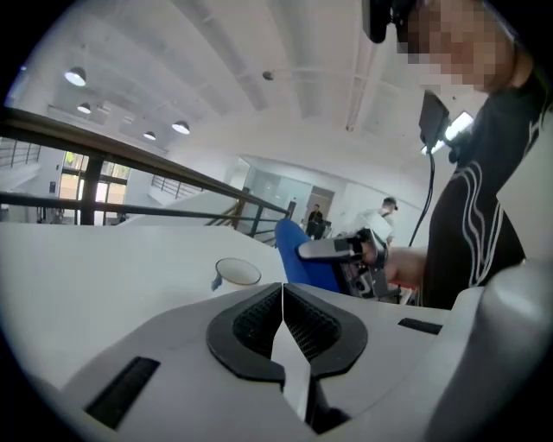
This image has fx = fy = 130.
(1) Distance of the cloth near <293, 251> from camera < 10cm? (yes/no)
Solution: No.
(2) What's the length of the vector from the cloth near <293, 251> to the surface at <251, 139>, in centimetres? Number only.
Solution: 412.7
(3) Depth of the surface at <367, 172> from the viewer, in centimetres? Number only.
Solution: 266.1
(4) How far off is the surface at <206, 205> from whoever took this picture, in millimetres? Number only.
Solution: 2463
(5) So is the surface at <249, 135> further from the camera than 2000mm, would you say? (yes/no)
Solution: Yes.
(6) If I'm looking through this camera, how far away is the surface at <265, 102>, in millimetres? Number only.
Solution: 3020
